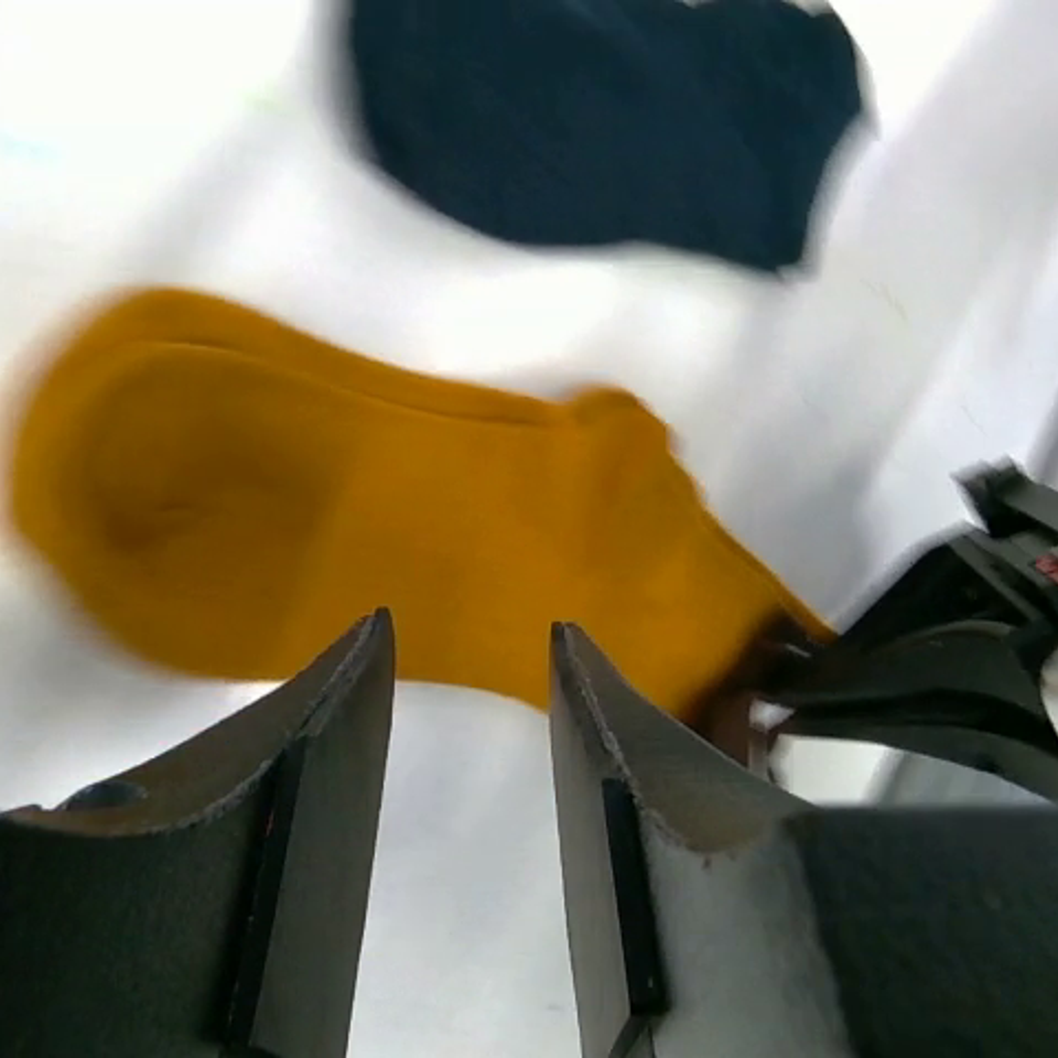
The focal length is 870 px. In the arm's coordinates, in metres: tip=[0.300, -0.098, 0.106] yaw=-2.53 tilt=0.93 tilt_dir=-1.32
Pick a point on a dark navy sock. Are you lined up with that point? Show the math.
Dark navy sock: pixel (554, 122)
Where the gripper would land if it went straight down: (333, 587)
Error right in the image ≈ 0.061 m
Error up in the image ≈ 0.134 m
Image right, in the arm's axes = (cos(yaw), sin(yaw)) = (cos(-2.53), sin(-2.53)) = (-0.819, -0.574)
Image up, in the arm's axes = (-sin(yaw), cos(yaw)) = (0.574, -0.819)
Move = error right · image right + error up · image up = 0.061 · (-0.819, -0.574) + 0.134 · (0.574, -0.819) = (0.027, -0.145) m
New position = tip + move = (0.300, -0.098) + (0.027, -0.145) = (0.327, -0.243) m
Length of the move = √(0.027² + (-0.145)²) = 0.147 m
Lined up (within 0.02 m)? 0.147 ≥ 0.02, so no
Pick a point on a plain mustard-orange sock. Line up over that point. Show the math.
Plain mustard-orange sock: pixel (234, 486)
Where the gripper would land if it went straight down: (333, 587)
Error right in the image ≈ -0.027 m
Error up in the image ≈ 0.028 m
Image right, in the arm's axes = (cos(yaw), sin(yaw)) = (cos(-2.53), sin(-2.53)) = (-0.819, -0.574)
Image up, in the arm's axes = (-sin(yaw), cos(yaw)) = (0.574, -0.819)
Move = error right · image right + error up · image up = -0.027 · (-0.819, -0.574) + 0.028 · (0.574, -0.819) = (0.038, -0.007) m
New position = tip + move = (0.300, -0.098) + (0.038, -0.007) = (0.338, -0.105) m
Length of the move = √(0.038² + (-0.007)²) = 0.039 m
Lined up before moving (within 0.02 m)? 0.039 ≥ 0.02, so no
